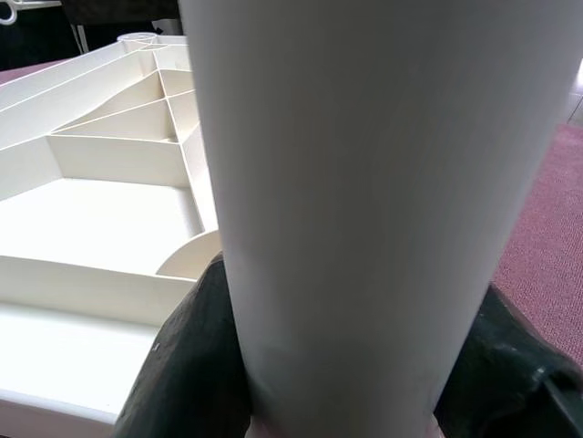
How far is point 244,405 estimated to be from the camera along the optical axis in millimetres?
63

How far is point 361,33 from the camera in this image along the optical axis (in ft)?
0.151

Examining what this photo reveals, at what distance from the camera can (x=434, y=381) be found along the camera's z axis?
6.0cm

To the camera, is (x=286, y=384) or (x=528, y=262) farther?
(x=528, y=262)

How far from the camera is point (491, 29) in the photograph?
45 mm

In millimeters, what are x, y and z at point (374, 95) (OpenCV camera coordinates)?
(11, -16, 48)

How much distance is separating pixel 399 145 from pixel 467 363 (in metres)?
0.037

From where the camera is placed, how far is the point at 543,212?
0.876ft

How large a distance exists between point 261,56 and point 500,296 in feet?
0.189

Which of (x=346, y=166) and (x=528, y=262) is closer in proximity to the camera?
(x=346, y=166)

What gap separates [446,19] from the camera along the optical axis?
4.5cm

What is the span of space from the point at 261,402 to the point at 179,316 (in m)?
0.021

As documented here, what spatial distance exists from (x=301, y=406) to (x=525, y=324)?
0.040 m

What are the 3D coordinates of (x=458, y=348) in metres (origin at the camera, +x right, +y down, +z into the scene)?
(0.027, 0.022, 0.060)

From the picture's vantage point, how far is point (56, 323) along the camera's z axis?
6.15 inches

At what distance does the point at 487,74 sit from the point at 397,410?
0.173 feet

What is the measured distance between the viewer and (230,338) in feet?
0.197

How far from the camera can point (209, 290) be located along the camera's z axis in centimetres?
6.7

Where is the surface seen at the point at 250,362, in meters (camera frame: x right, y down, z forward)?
(-0.007, 0.025, 0.062)

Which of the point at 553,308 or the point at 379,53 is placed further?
the point at 553,308

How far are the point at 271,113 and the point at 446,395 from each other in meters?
0.054
